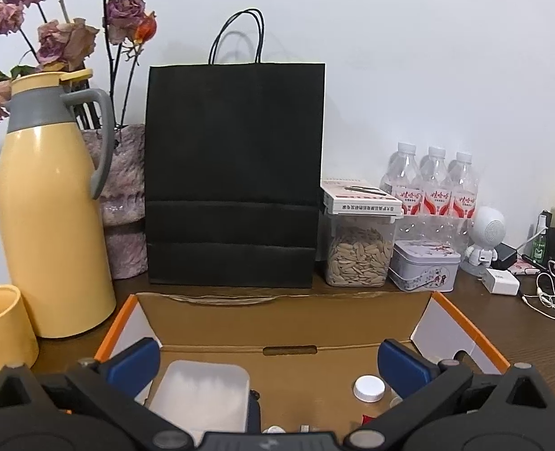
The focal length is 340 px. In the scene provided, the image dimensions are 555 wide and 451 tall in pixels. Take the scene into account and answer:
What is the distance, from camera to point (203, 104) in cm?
44.0

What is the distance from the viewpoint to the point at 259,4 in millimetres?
491

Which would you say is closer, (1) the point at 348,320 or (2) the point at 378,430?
(2) the point at 378,430

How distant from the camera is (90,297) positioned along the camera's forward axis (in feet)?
1.164

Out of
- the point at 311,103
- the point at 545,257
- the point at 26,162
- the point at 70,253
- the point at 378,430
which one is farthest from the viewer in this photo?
the point at 545,257

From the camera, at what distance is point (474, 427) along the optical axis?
0.173ft

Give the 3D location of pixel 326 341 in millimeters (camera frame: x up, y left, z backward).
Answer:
(-127, -55, -350)

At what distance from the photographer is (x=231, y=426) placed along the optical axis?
17.1 centimetres

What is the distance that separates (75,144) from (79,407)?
1.127 ft

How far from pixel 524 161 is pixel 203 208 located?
2.206ft

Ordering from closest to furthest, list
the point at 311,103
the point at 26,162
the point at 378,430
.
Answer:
1. the point at 378,430
2. the point at 26,162
3. the point at 311,103

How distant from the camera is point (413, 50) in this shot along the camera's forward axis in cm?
52.0

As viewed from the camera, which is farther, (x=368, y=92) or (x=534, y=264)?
(x=534, y=264)

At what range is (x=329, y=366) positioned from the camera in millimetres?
322

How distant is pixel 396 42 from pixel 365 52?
6.7 cm

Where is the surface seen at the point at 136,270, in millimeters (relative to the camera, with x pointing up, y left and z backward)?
(-68, 227, -502)

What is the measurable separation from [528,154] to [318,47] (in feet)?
1.656

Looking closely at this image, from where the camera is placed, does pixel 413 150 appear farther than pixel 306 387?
Yes

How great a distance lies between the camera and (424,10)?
49.7cm

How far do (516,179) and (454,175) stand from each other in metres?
0.193

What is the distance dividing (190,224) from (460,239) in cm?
49.2

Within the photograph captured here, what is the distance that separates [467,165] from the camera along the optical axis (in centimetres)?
55.0

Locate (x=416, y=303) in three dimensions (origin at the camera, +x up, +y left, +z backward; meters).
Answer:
(-0.085, -0.157, -0.347)
